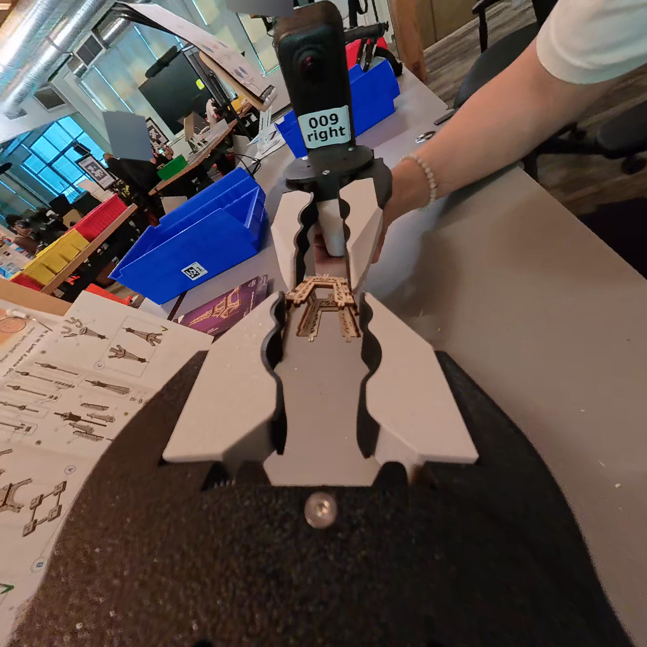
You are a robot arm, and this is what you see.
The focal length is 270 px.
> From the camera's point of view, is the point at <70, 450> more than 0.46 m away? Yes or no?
no
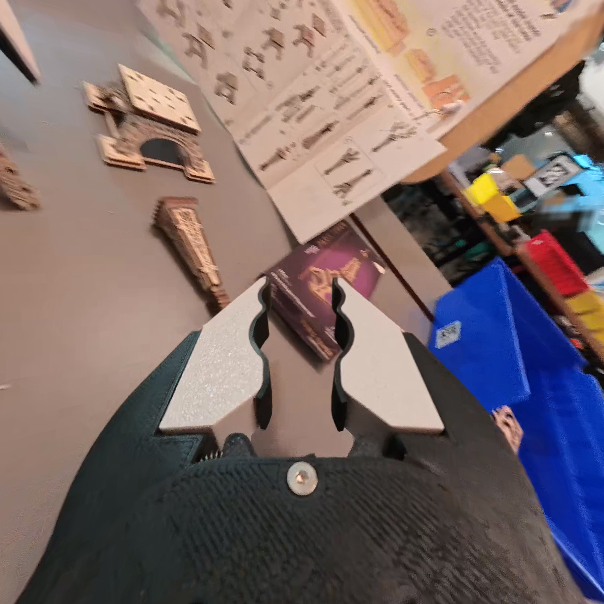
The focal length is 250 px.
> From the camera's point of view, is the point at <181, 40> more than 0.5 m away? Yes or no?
no
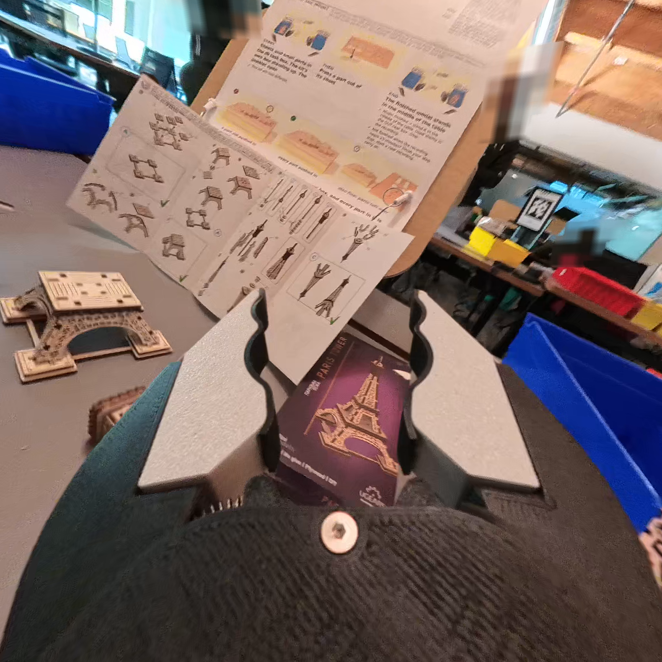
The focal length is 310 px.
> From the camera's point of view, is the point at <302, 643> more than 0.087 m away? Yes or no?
no
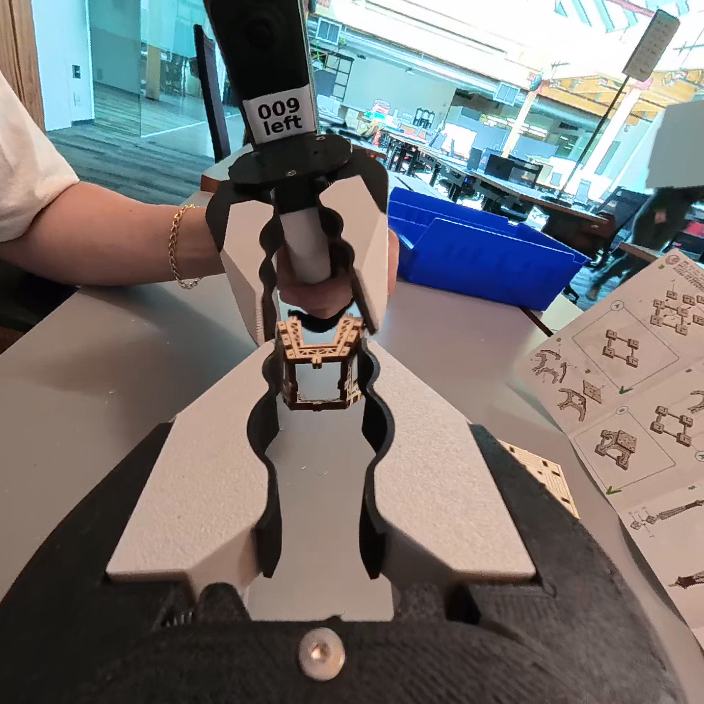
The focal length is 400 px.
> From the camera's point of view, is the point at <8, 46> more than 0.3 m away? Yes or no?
yes
